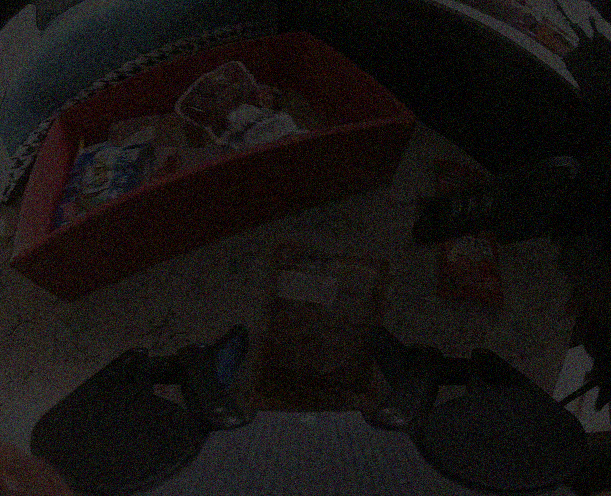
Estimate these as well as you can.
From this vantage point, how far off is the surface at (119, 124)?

Around 20.0 centimeters.

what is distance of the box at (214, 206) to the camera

Around 15.8 centimeters.

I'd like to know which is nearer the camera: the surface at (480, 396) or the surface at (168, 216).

The surface at (480, 396).

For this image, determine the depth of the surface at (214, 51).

Around 20.8 centimeters.

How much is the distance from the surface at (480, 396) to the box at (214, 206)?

Around 15.7 centimeters.

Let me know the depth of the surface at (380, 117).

Around 18.6 centimeters.

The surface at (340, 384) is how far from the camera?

Around 14.5 centimeters.

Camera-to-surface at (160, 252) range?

Around 16.9 centimeters.

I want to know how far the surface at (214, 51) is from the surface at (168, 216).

Around 19.1 centimeters.

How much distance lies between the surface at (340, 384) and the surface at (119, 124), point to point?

Around 28.5 centimeters.

